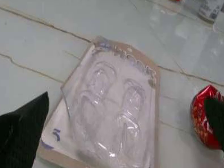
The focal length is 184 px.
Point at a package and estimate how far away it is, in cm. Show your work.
Position in the image: (112, 121)
Edge pixels: (61, 89), (157, 141)
Size in pixels = sqrt((157 - 61)^2 + (141 - 89)^2) = 109 px
Physical size ≈ 11.5 cm
Depth = focal length * physical size / size in pixels = 184 * 11.5 / 109 = 19.4 cm
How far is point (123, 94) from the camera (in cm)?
23.1
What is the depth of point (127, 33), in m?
0.35
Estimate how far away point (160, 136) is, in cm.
20.7
